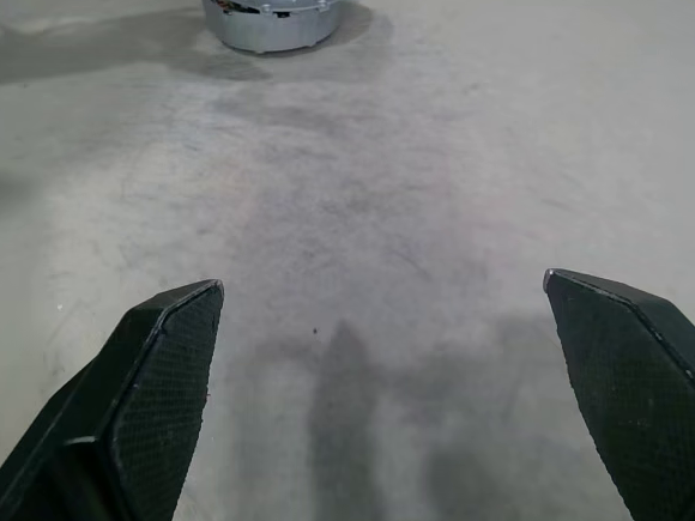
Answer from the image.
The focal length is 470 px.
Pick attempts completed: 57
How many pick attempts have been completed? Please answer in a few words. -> 57 pick attempts.
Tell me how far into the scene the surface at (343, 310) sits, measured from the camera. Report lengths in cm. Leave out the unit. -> 17.2
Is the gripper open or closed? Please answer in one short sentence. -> The gripper is open.
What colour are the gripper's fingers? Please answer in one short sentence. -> The gripper's fingers are black.
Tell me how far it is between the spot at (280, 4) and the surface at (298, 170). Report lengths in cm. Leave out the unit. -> 12.7
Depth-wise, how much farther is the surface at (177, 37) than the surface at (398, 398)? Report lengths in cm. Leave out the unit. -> 15.4
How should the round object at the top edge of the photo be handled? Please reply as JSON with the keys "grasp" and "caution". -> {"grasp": "Grip the outer rim on opposite sides with even, moderate force.", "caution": "Avoid pressing on the exposed parts visible through the opening in its side."}
